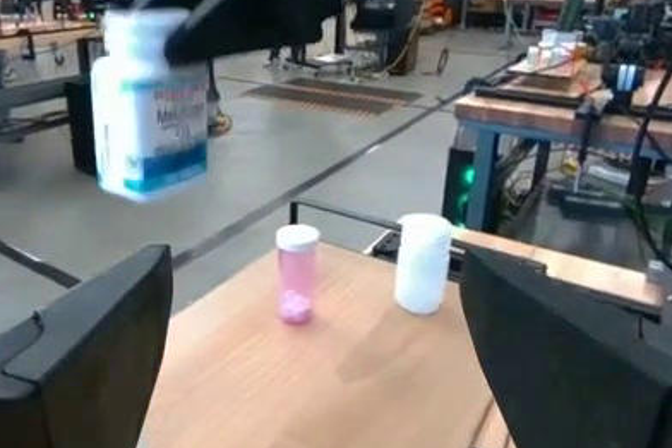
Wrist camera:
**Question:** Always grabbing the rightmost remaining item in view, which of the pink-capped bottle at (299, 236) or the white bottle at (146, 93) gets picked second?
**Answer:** the white bottle

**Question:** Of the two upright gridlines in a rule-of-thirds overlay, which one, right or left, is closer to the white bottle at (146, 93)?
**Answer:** left

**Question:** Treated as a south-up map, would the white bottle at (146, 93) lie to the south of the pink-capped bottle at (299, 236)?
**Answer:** yes

